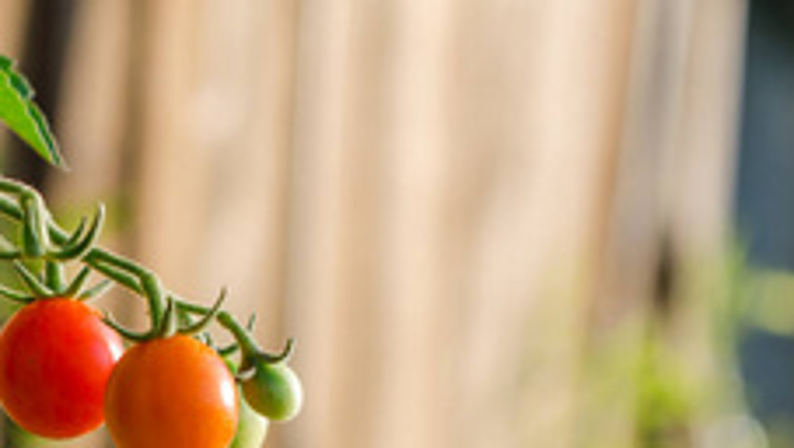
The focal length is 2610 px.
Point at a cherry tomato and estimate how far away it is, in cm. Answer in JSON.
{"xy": [54, 365], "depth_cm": 48.1}
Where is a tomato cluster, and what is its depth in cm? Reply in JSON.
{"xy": [134, 390], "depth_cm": 47.9}
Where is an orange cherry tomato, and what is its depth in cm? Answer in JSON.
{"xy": [173, 407], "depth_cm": 47.4}
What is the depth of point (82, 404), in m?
0.49
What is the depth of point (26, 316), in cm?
48.0
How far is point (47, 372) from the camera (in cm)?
48.1
